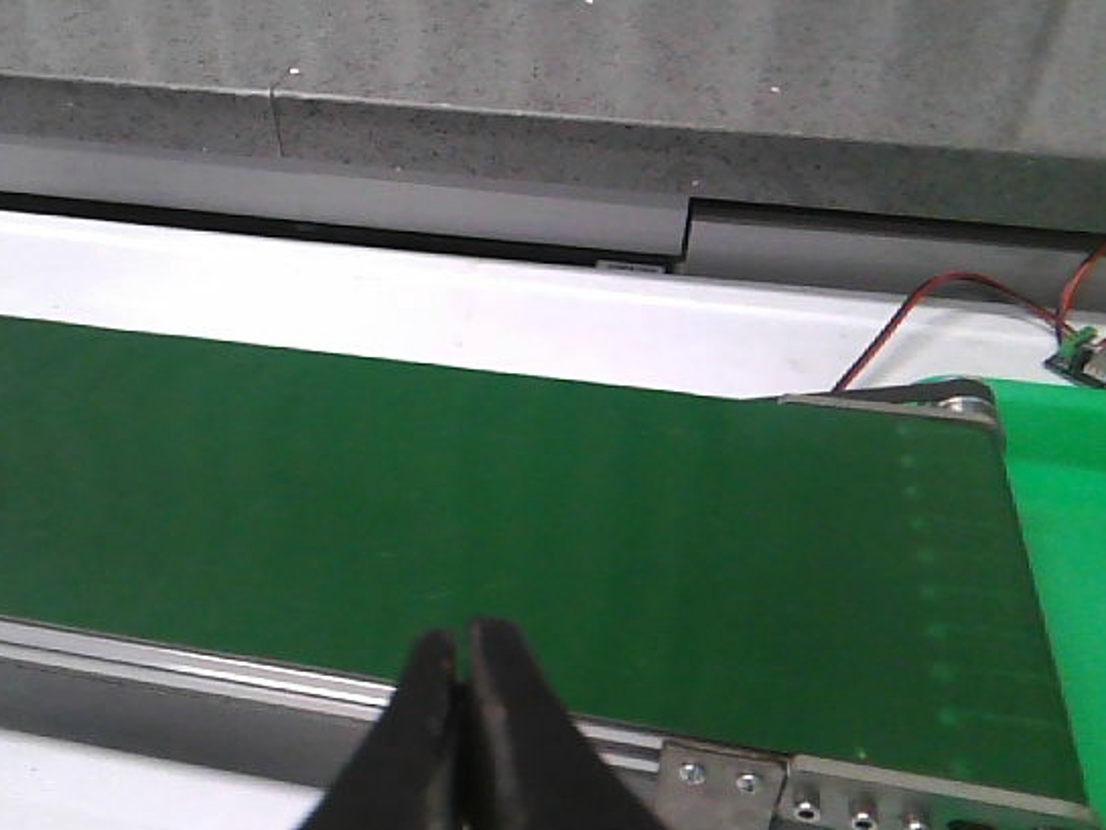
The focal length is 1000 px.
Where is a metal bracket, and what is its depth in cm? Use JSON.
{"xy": [717, 790], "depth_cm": 28.9}
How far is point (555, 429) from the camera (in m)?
0.378
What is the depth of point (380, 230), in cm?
60.2
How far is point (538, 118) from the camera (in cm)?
50.9
